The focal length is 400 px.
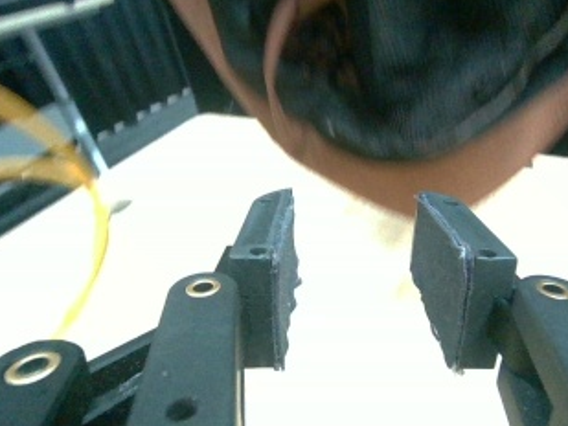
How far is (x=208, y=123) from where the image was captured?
26.41 inches

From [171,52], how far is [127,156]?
33.99 inches

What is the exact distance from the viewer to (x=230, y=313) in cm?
6.6

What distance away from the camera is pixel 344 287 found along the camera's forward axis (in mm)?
331

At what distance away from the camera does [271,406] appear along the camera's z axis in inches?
10.35

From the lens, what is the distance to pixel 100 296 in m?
0.383

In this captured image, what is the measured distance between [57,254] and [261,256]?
447mm

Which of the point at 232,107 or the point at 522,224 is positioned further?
the point at 232,107

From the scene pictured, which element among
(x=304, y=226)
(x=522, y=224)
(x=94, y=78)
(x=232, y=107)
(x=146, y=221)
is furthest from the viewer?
(x=94, y=78)

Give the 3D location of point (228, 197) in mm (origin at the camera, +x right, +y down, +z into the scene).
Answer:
(-64, -18, 478)

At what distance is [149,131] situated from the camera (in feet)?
7.628

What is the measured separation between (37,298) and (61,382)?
1.319ft

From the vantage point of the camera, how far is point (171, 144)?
0.634 meters

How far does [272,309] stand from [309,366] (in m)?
0.223

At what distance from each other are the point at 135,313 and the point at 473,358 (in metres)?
0.332

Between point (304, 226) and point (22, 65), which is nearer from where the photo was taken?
point (304, 226)

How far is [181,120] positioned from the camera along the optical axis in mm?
2384

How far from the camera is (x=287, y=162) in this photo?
1.705ft

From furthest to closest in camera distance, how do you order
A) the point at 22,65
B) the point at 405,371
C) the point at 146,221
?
the point at 22,65 > the point at 146,221 > the point at 405,371

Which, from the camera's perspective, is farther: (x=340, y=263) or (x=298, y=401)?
(x=340, y=263)

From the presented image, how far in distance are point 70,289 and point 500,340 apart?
1.359 feet

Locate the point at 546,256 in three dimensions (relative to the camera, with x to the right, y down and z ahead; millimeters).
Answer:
(216, 36, 309)

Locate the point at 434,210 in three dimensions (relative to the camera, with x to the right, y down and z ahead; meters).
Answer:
(0.035, -0.001, 0.090)
